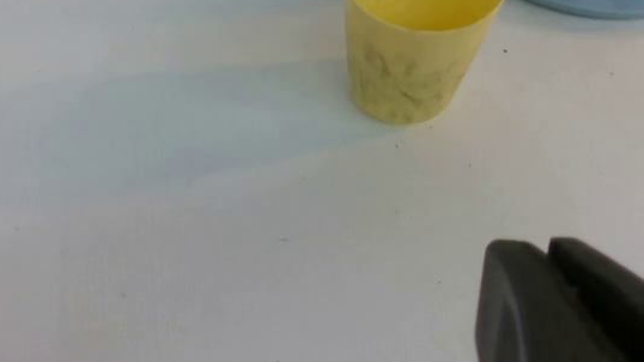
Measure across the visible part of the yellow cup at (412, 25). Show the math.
True span ≈ 6.9 cm
Opposite edges: (346, 25), (490, 25)
Apparent span = 490 - 346 = 144 px
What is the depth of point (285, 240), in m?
0.365
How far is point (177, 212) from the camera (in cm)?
37.7
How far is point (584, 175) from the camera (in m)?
0.387
